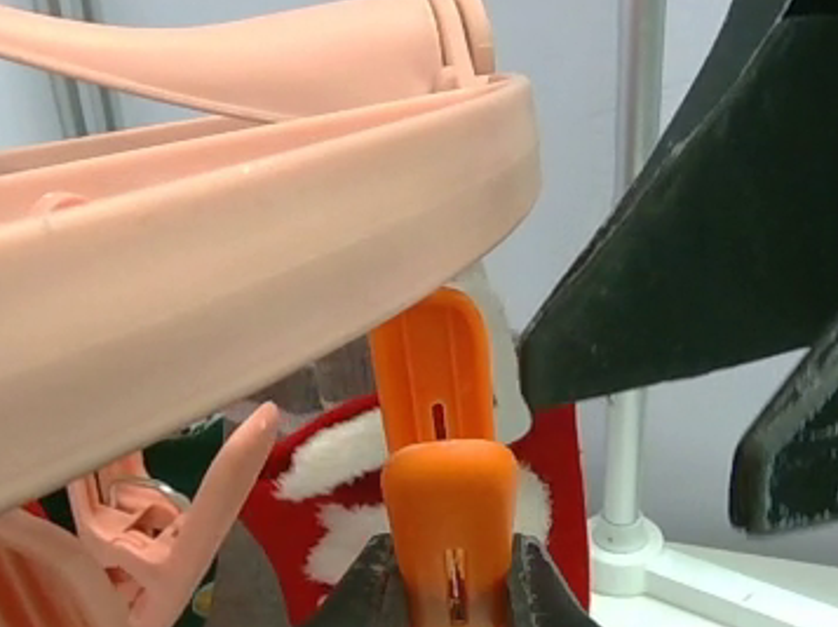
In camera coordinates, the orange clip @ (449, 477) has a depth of 12.4 centimetres.
